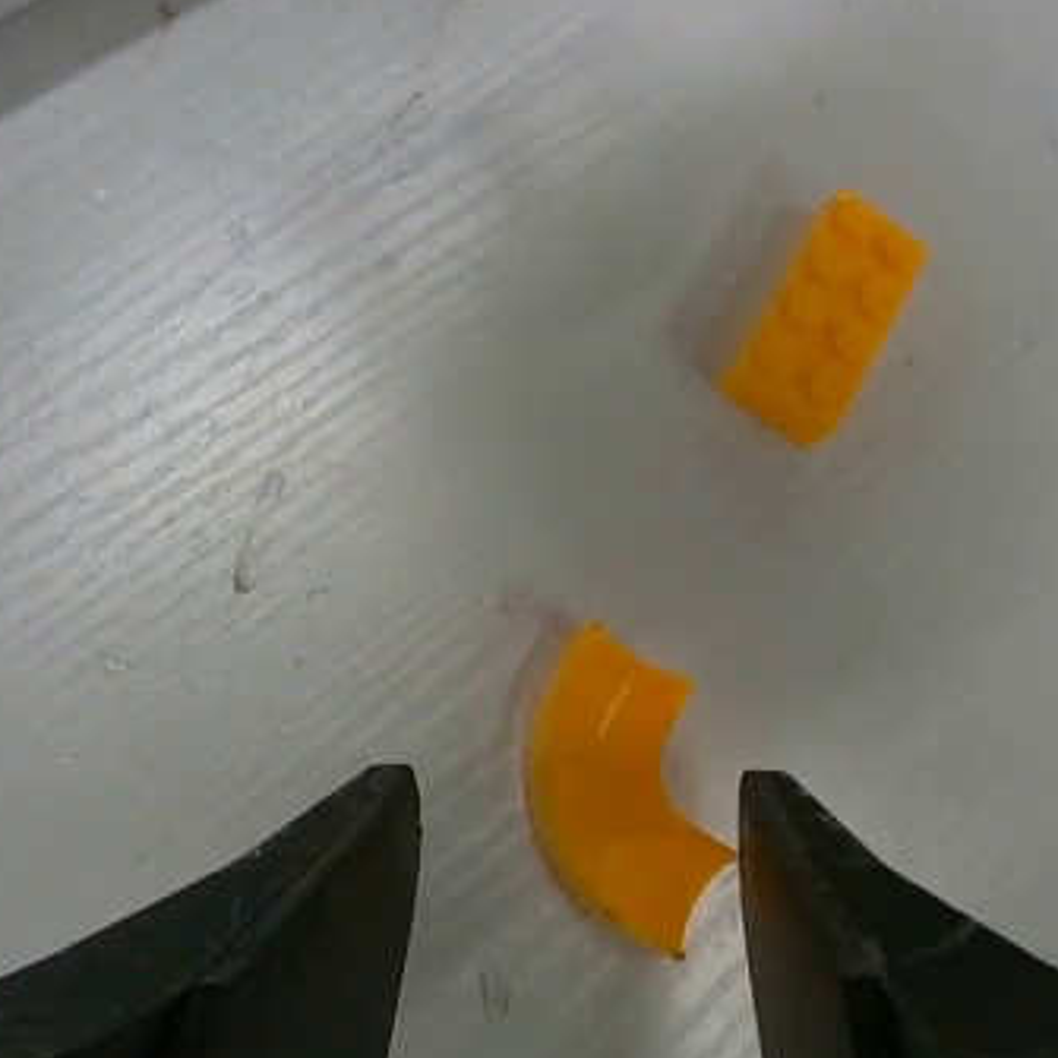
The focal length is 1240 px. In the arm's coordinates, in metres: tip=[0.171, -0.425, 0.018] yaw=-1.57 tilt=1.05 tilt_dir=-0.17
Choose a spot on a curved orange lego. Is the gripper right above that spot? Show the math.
Curved orange lego: pixel (623, 851)
Where the gripper would land: (579, 797)
Gap right in the image ≈ 0.005 m
Gap up in the image ≈ -0.007 m
Image right, in the arm's axes = (cos(yaw), sin(yaw)) = (cos(-1.57), sin(-1.57)) = (0.001, -1.000)
Image up, in the arm's axes = (-sin(yaw), cos(yaw)) = (1.000, 0.001)
Move = gap right × image right + gap up × image up = 0.005 × (0.001, -1.000) + (-0.007) × (1.000, 0.001) = (-0.007, -0.005) m
New position = tip + move = (0.171, -0.425) + (-0.007, -0.005) = (0.164, -0.430) m
Length of the move = √((-0.007)² + (-0.005)²) = 0.009 m
Lined up (within 0.02 m)? 0.009 < 0.02, so yes
